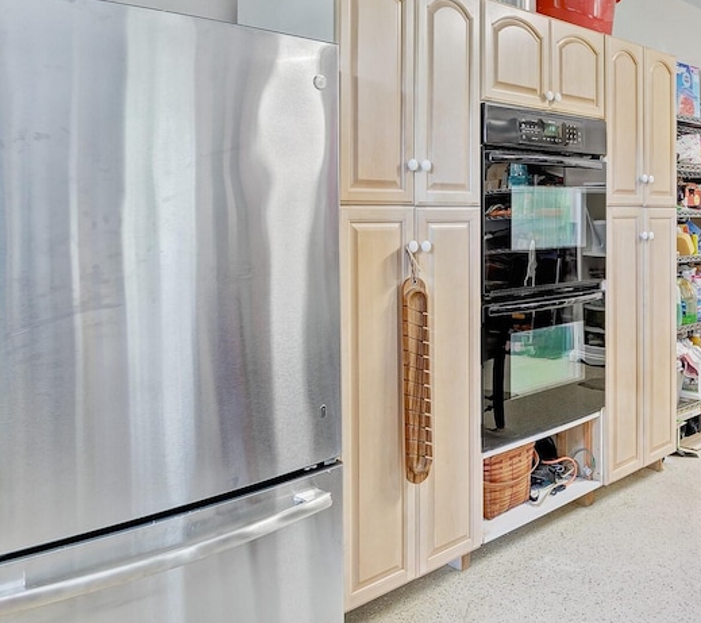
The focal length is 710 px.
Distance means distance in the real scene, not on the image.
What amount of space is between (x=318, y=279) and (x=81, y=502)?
0.68 m

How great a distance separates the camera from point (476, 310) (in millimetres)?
2398

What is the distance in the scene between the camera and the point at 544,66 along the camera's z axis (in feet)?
8.53

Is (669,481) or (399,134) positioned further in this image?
(669,481)

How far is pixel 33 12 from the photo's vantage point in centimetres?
118

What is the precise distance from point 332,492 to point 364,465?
16.1 inches

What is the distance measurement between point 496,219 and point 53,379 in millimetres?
1635

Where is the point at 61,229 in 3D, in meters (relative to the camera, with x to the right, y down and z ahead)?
(-0.51, -0.14, 1.23)

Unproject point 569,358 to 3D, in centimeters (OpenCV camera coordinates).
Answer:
(86, 19, 284)

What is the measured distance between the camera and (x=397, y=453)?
217 cm

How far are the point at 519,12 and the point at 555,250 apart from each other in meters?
0.86

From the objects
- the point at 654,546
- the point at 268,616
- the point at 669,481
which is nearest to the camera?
the point at 268,616

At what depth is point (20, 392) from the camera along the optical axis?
1.20 m

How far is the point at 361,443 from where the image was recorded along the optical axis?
2.06 metres

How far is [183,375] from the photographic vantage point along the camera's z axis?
1.39 m

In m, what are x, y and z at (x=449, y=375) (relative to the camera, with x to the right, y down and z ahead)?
(0.32, 0.21, 2.33)

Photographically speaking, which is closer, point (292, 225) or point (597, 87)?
point (292, 225)

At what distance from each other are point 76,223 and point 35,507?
1.65 feet

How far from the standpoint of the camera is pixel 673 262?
3435 millimetres

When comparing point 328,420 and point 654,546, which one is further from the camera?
point 654,546

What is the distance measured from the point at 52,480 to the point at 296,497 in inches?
21.4

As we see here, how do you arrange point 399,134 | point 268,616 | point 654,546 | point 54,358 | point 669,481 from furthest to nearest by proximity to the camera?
point 669,481, point 654,546, point 399,134, point 268,616, point 54,358

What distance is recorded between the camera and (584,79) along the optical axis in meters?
2.79
